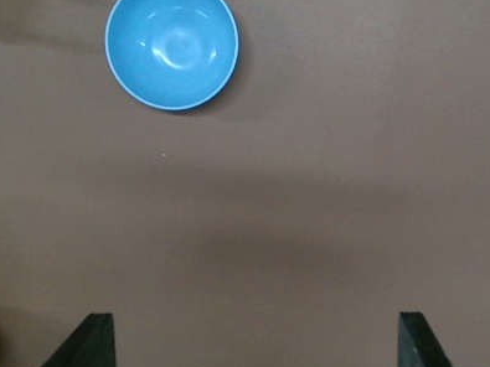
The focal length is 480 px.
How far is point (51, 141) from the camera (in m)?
0.548
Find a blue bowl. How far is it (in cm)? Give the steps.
Position in the image: (173, 45)
Opposite edges: (113, 71), (230, 12)
Apparent span = sqrt((230 - 113)^2 + (71 - 12)^2) = 131 px
True span: about 13.4 cm
Distance from the camera = focal length * true span / apparent span = 480 * 13.4 / 131 = 49.1 cm
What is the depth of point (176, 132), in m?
0.545
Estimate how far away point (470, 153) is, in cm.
54.6
